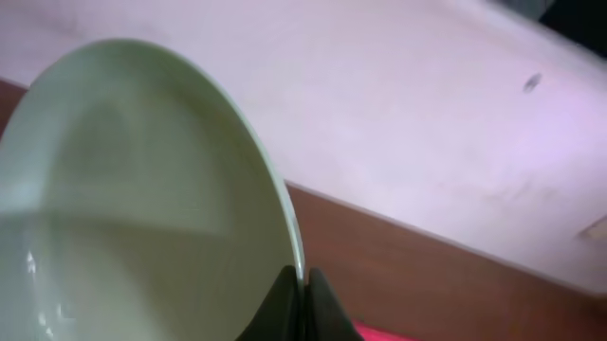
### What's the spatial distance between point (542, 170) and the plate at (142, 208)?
635 mm

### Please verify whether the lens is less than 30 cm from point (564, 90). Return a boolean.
false

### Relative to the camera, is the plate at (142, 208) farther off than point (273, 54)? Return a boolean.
false

